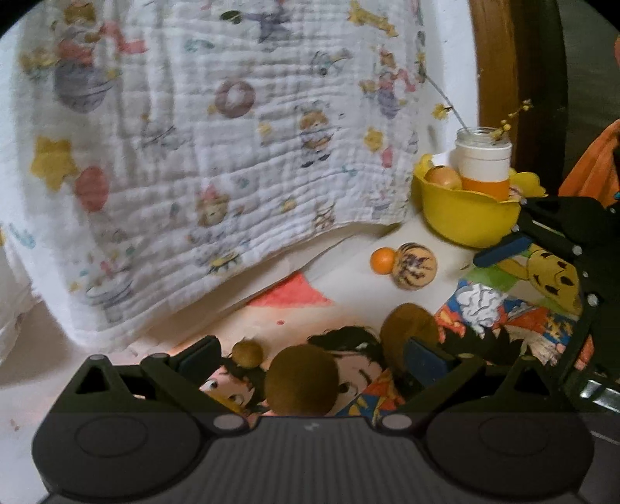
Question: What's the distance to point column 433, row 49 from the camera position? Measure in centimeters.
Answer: 35.9 cm

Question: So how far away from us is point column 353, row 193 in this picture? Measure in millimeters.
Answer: 309 mm

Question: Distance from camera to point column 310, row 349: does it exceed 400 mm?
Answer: no

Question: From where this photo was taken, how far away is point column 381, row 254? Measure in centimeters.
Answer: 33.9 cm

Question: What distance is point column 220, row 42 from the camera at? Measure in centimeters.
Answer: 16.1 cm

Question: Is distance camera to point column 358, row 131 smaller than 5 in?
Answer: no

